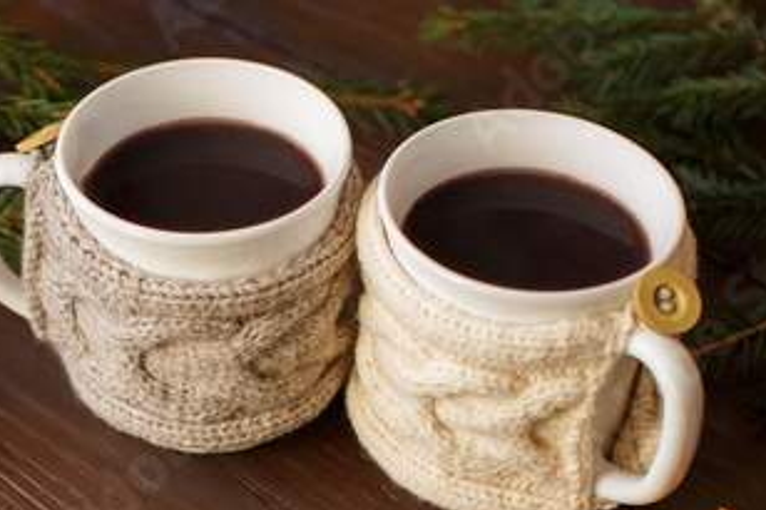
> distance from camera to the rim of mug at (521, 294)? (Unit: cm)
44.2
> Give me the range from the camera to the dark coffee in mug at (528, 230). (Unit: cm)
48.6
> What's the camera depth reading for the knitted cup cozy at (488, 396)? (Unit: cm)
46.8
